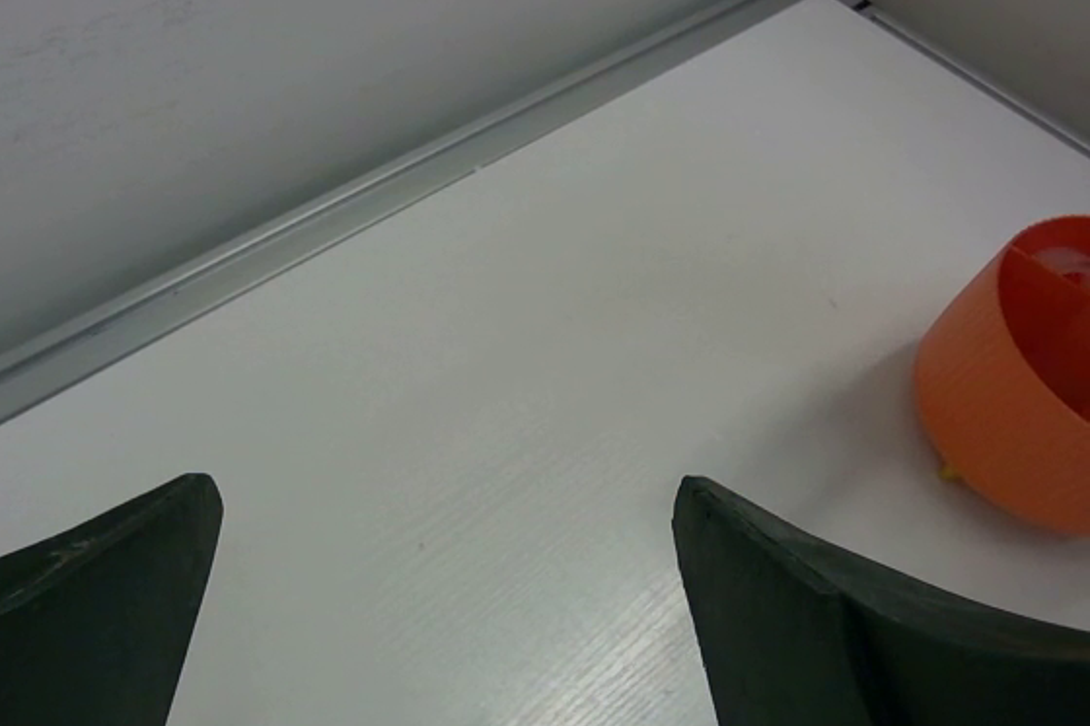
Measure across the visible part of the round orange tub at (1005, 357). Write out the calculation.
Actual size ≈ 12.6 cm
Edges: (1002, 254), (1002, 507)
Size in pixels = 507 - 254 = 253 px
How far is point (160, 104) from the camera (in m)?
0.402
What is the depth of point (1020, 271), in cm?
37.4
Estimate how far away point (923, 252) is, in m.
0.493
